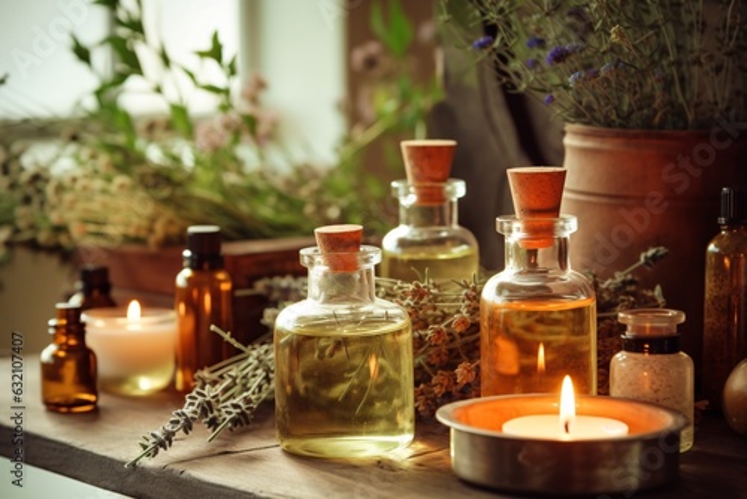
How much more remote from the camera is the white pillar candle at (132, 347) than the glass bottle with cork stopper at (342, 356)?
About 0.170 m.

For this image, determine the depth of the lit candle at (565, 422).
About 0.953 m.

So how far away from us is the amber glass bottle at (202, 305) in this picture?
About 1.172 m.

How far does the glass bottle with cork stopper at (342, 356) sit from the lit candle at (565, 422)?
About 0.125 m.

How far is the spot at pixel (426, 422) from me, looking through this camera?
About 1.089 m.

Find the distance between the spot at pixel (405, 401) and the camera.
About 1.028 m.

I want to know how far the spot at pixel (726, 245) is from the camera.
About 1.068 m.

